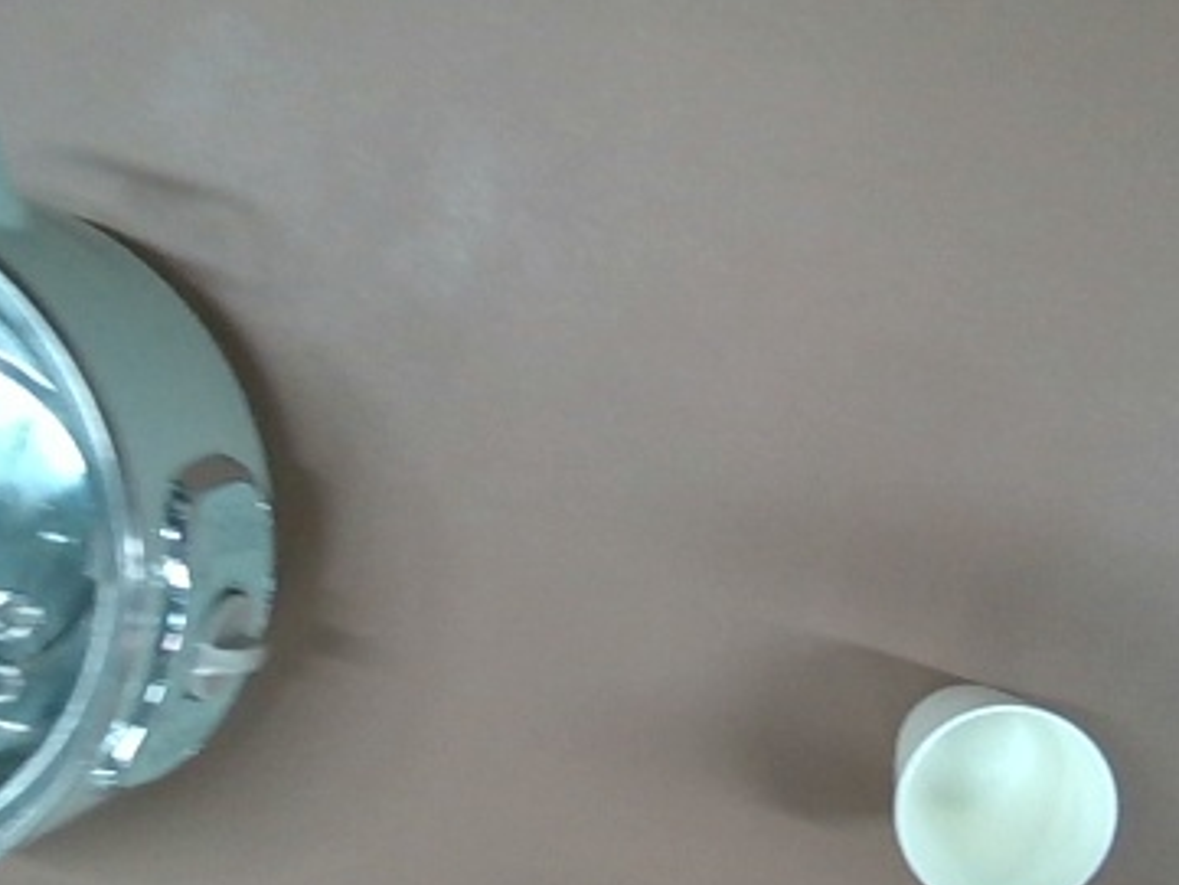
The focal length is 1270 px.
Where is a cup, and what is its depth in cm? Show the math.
Pixel: (1007, 801)
Edge pixels: (896, 801), (1115, 801)
Apparent size = 1115 − 896 = 219 px
Real size ≈ 7.6 cm
Depth = focal length × real size ÷ apparent size = 1270 × 7.6 ÷ 219 = 44.1 cm
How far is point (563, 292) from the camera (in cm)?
50.2
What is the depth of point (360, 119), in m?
0.493
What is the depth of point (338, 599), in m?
0.522
